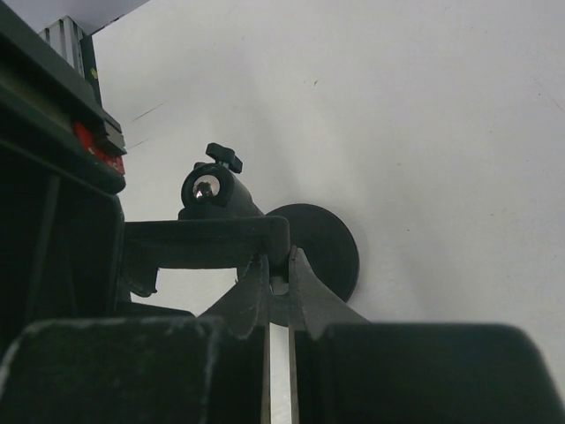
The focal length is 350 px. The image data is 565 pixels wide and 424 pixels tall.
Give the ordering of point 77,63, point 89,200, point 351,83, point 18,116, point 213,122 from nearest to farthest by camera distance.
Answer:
point 18,116 → point 89,200 → point 351,83 → point 213,122 → point 77,63

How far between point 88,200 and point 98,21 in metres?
0.643

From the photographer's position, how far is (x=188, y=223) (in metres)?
0.142

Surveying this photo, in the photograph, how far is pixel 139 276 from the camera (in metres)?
0.146

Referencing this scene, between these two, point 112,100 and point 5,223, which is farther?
point 112,100

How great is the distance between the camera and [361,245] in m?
0.307

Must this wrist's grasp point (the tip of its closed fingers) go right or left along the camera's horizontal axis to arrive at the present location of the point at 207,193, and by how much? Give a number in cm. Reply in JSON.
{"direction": "left", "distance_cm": 3.3}

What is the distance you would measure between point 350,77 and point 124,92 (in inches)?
12.15

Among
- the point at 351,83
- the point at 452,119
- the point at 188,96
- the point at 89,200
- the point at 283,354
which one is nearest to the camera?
the point at 89,200

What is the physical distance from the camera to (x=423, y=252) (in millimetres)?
289

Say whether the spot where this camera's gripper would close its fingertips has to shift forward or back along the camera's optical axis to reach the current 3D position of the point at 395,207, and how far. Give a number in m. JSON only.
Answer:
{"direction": "forward", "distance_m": 0.159}

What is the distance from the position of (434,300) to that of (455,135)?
0.151m

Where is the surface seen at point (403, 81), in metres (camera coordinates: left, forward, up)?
(-0.122, 0.346, 0.136)

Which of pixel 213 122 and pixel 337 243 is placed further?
pixel 213 122

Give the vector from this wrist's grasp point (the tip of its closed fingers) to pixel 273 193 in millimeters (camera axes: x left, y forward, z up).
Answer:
(9, 201, 41)

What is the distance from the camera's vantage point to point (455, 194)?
0.971 ft

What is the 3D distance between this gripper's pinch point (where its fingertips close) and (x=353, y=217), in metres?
0.181

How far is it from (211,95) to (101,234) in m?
0.365

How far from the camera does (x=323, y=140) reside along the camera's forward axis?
0.352 m

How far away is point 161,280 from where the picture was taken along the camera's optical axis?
1.173 feet

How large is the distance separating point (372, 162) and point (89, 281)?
28.5cm

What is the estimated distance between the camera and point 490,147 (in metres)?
0.300

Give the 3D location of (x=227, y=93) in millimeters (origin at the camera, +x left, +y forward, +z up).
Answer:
(68, 413, 149)

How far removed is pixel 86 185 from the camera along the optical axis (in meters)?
0.085

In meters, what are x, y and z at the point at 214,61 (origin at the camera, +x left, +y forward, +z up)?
(0.089, 0.437, 0.198)

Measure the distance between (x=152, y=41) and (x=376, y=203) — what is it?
401mm

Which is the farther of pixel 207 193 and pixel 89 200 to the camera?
pixel 207 193
